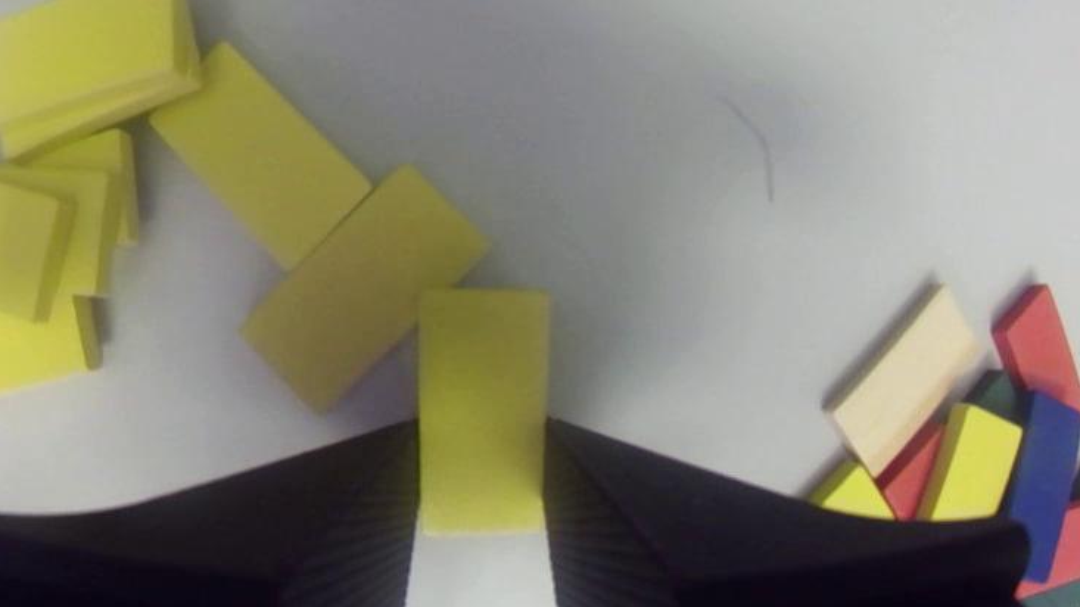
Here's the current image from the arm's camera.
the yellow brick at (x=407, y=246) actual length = 4.2 cm
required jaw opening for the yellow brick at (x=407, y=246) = 2.1 cm
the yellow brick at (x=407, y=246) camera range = 11.4 cm
